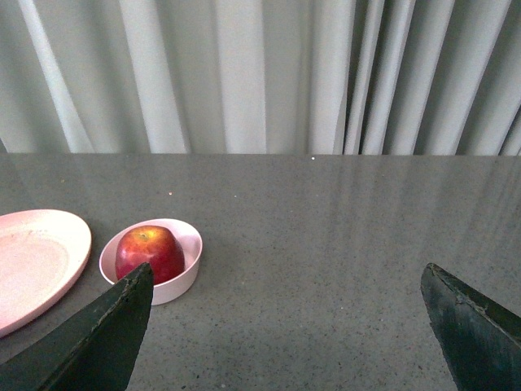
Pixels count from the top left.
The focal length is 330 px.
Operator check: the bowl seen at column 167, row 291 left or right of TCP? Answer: Left.
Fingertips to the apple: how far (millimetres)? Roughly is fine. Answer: 291 millimeters.
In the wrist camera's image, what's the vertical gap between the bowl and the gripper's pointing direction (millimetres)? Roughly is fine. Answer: 201 millimeters down.
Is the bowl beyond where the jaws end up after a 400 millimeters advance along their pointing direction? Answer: No.
